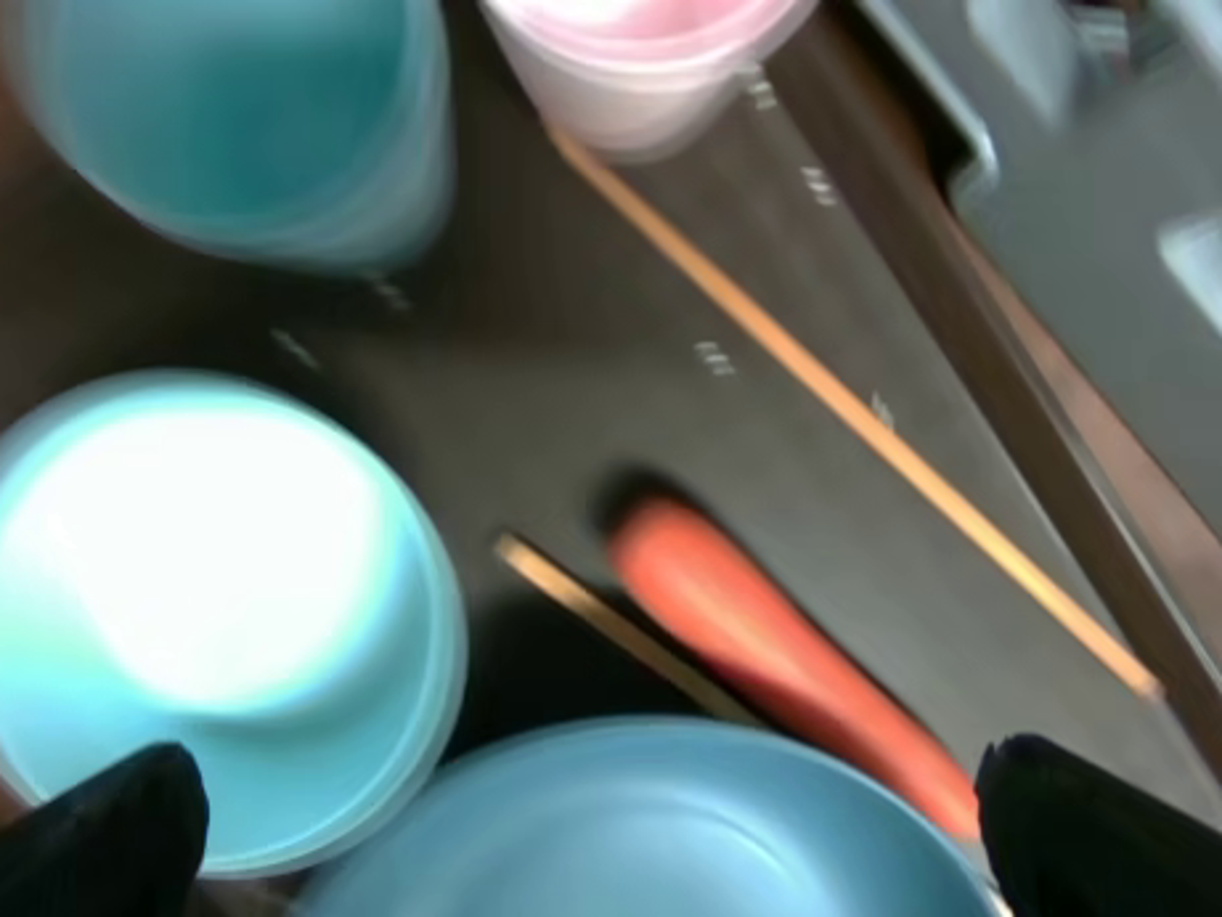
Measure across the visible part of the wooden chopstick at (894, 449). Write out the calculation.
Actual span ≈ 24.7 cm
Edge pixels: (550, 130), (1158, 695)
Span in pixels = √((1158 − 550)² + (695 − 130)²) = 830 px
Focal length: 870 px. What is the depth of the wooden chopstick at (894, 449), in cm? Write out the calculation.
Distance = focal length × actual span / span in pixels = 870 × 24.7 / 830 = 25.9 cm
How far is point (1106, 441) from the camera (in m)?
0.258
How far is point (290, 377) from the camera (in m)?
0.249
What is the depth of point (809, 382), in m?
0.251
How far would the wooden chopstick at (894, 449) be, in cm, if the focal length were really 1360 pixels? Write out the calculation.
Distance = focal length × actual span / span in pixels = 1360 × 24.7 / 830 = 40.5 cm
